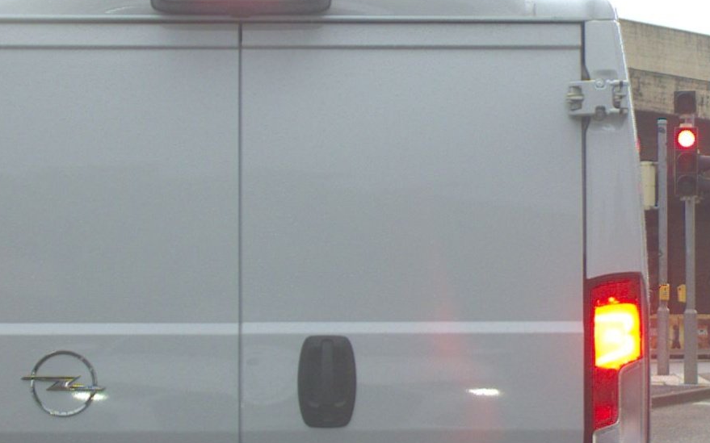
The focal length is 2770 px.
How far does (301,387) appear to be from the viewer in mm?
6667

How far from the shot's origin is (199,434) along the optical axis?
22.0 ft

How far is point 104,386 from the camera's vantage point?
667 cm

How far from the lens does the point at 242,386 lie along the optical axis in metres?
6.67

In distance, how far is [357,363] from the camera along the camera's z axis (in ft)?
22.0

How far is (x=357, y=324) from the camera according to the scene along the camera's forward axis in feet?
21.9

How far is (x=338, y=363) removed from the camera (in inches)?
264

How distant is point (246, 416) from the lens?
668 cm
